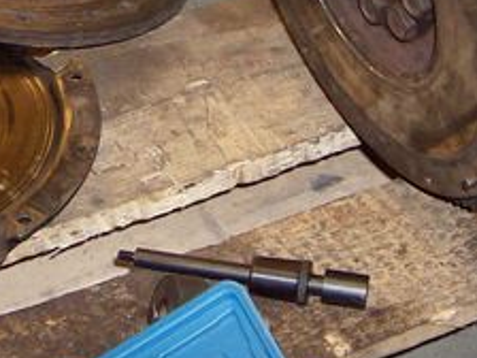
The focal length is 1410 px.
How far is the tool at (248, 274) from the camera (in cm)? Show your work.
Opposite edges: (119, 250), (368, 294)
Physical size parallel to the image plane ≈ 13.6 cm
Size in the image = √((368 - 119)² + (294 - 250)²) = 253 px
Depth = focal length × physical size / size in the image = 1410 × 13.6 / 253 = 75.8 cm
